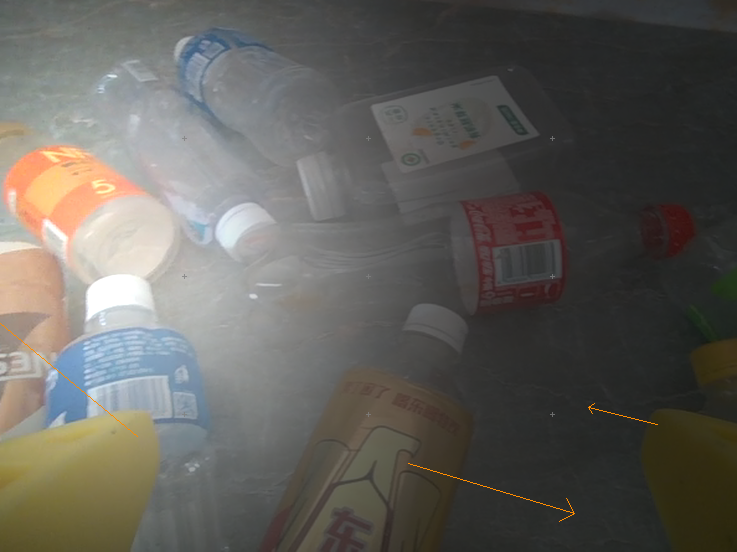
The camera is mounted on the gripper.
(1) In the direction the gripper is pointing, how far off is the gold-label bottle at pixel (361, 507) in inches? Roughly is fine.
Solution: 2 inches.
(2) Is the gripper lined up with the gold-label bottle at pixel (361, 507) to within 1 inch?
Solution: No.
